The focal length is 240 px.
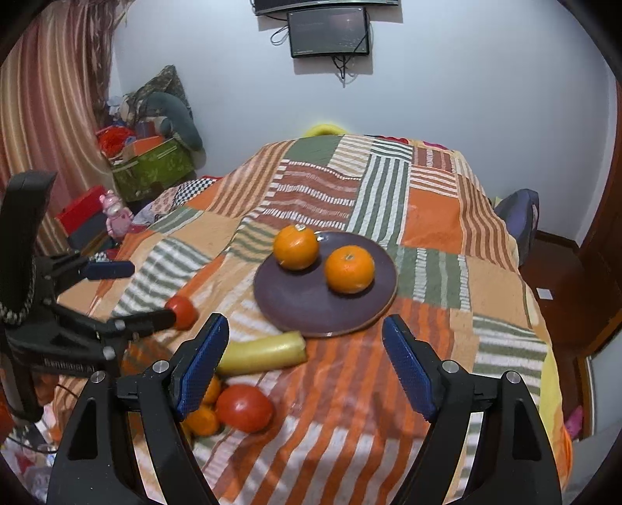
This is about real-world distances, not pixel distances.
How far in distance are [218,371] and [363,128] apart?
1.299 meters

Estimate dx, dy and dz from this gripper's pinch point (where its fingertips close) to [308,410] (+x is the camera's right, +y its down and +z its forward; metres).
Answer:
(0.003, 0.106, 0.062)

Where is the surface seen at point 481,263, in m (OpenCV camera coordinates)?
(0.288, 0.011, 0.312)

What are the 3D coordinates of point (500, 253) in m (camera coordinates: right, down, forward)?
(0.367, -0.007, 0.338)

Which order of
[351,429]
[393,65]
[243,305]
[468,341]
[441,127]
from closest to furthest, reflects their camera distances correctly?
[351,429] < [468,341] < [243,305] < [393,65] < [441,127]

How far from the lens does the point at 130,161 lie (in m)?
1.093

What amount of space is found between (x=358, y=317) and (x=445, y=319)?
0.369ft

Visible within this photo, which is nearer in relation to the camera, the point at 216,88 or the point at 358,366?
the point at 358,366

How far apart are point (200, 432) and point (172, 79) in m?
1.768

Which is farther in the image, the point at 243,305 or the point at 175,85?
the point at 175,85

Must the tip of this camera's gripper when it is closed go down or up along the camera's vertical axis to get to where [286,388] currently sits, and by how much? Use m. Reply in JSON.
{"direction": "down", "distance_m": 0.093}

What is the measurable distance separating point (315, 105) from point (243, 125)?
463mm

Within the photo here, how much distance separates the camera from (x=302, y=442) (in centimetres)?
16.4

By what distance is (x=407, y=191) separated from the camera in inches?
17.96

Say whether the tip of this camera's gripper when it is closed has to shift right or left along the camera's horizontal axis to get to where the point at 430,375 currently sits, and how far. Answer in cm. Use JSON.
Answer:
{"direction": "right", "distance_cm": 4.2}

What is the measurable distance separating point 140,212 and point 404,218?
107.6 centimetres

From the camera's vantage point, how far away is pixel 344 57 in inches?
34.65

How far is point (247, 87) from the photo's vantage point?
1.113 metres

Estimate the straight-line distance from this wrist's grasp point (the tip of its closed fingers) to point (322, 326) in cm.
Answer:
14.3

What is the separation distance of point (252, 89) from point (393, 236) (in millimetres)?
1268

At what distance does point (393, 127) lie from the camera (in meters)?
1.084

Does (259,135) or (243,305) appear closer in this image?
(243,305)

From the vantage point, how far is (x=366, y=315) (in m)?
0.262

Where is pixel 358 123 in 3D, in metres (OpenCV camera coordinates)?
(0.293, -0.720, 1.127)

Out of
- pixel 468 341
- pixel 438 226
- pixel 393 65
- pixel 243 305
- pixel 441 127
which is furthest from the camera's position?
pixel 441 127

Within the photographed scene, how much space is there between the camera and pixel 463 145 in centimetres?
100.2

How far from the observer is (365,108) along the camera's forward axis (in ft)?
3.479
